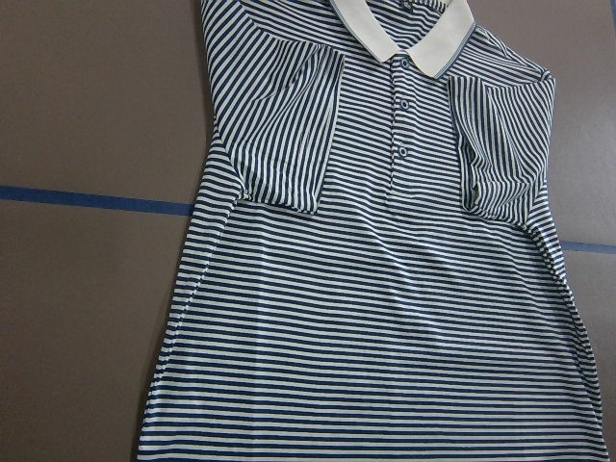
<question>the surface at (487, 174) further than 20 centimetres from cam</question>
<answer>yes</answer>
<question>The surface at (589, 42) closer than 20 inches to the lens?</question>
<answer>no</answer>
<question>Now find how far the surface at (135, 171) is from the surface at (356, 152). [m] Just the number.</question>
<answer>0.200</answer>
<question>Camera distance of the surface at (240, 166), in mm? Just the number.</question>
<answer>374</answer>
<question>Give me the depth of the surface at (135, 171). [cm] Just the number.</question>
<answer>35.4</answer>
